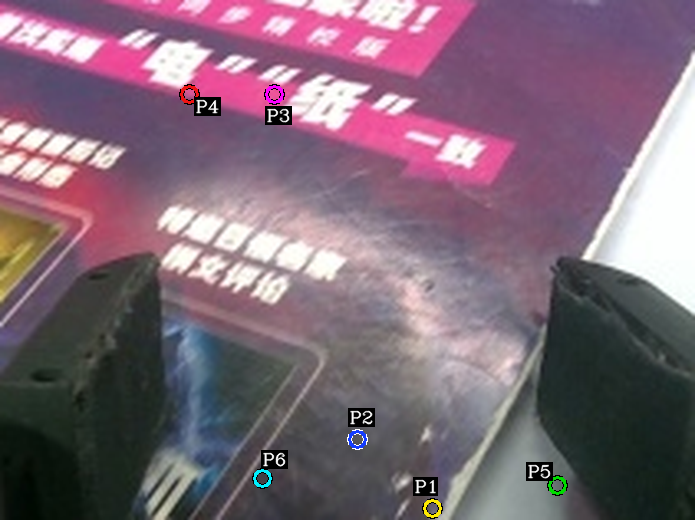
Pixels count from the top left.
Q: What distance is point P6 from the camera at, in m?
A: 0.096 m.
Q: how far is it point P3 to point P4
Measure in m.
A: 0.016 m.
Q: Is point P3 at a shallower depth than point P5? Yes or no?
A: No.
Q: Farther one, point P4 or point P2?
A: Point P4.
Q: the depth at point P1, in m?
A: 0.092 m.
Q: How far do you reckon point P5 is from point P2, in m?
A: 0.029 m.
